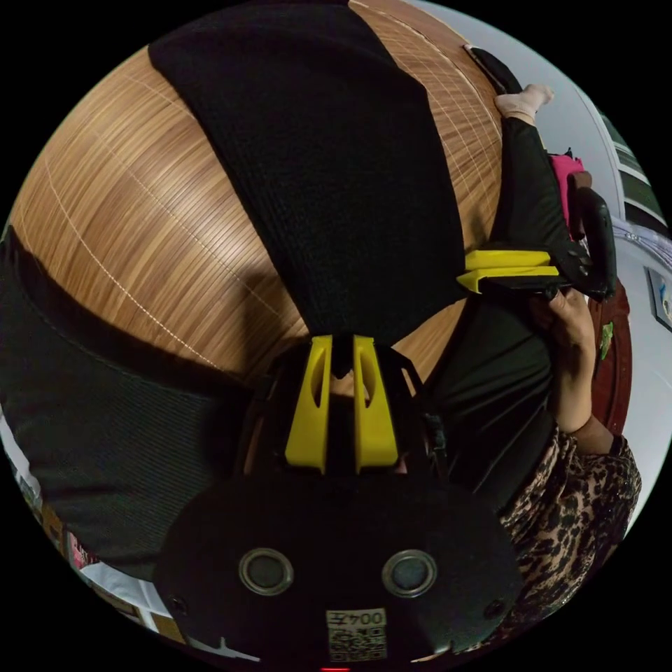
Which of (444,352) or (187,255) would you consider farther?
(444,352)

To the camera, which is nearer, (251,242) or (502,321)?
(251,242)

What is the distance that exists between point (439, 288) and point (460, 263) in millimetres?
57

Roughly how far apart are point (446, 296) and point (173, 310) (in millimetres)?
331

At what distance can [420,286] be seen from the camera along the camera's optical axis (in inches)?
9.04

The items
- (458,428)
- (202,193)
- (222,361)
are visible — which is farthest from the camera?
(458,428)

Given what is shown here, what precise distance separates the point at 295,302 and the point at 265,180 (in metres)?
0.12

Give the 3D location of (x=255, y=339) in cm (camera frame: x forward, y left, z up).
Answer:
(18.6, 8.2, 0.3)

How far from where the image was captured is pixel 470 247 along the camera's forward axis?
0.901 ft

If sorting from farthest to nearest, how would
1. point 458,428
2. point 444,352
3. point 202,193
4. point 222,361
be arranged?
point 444,352 > point 458,428 > point 222,361 > point 202,193

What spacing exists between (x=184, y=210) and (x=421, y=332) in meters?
0.33

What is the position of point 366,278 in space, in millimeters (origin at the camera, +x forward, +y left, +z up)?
(197, -30, 66)

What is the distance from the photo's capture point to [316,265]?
175 mm

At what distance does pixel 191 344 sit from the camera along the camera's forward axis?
6.25 inches

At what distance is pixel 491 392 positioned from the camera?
0.26 m

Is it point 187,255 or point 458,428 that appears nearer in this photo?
point 187,255

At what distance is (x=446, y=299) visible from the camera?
0.860 feet

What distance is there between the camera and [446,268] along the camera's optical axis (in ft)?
0.78

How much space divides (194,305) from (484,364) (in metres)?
0.41

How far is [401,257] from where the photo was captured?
0.20 meters

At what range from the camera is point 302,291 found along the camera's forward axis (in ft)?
0.60

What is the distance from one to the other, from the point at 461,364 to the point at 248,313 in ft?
1.12

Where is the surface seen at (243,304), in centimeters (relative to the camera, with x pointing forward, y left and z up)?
(17.0, 8.7, 3.6)
